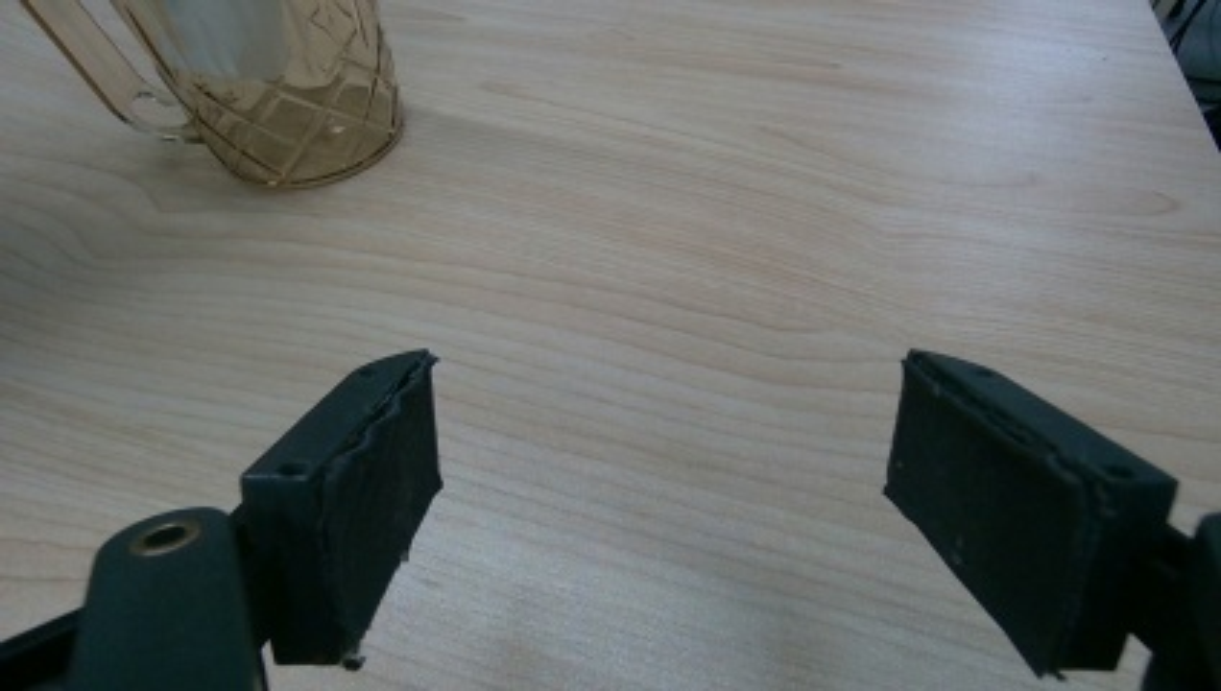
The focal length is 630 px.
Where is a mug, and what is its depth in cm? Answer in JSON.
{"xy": [272, 64], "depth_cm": 19.2}
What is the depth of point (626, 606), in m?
0.129
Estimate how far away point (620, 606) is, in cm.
12.9
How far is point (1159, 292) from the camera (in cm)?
18.1
